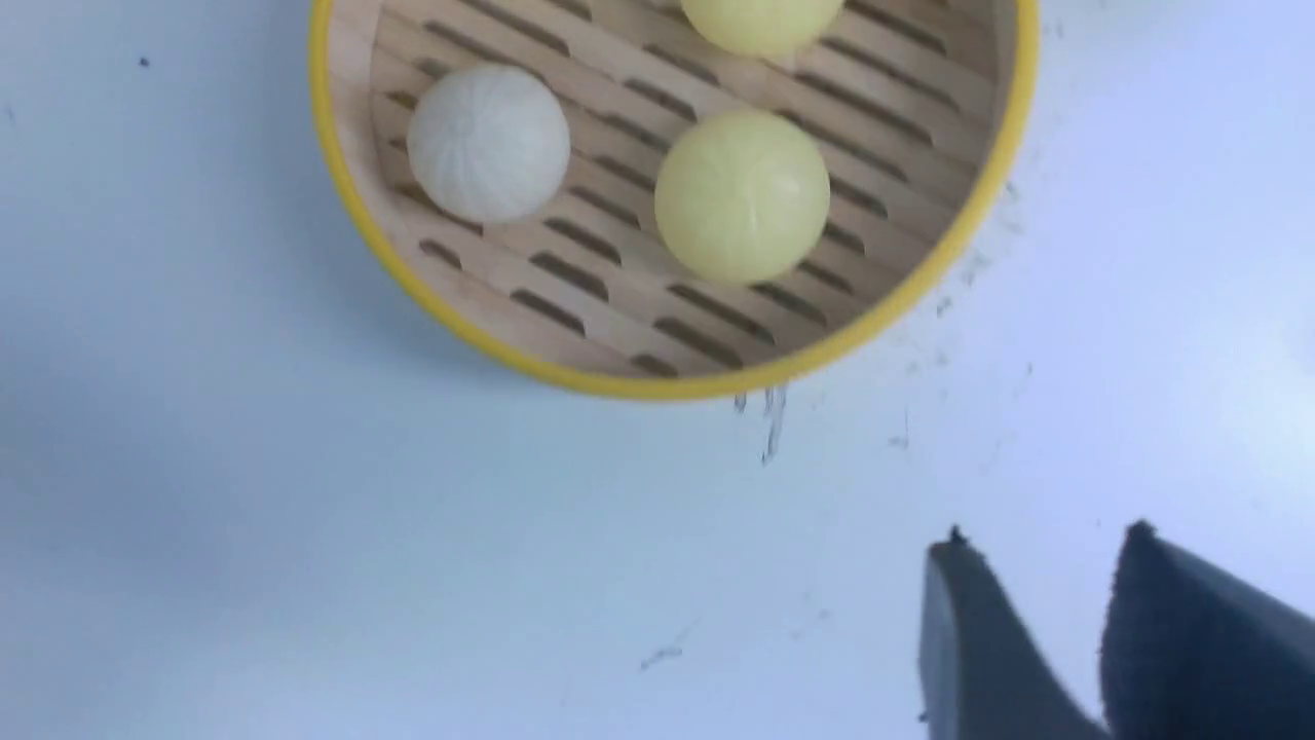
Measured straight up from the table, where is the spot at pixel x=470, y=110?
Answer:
0.063m
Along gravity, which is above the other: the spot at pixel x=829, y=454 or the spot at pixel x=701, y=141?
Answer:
The spot at pixel x=701, y=141
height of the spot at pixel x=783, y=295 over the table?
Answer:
0.023m
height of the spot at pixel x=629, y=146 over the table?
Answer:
0.026m
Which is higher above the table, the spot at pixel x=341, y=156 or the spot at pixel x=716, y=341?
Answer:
The spot at pixel x=341, y=156
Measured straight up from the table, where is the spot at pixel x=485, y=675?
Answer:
0.000m
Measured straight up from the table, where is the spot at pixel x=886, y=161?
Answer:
0.026m
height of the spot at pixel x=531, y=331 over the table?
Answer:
0.027m
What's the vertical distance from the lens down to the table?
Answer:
0.341m
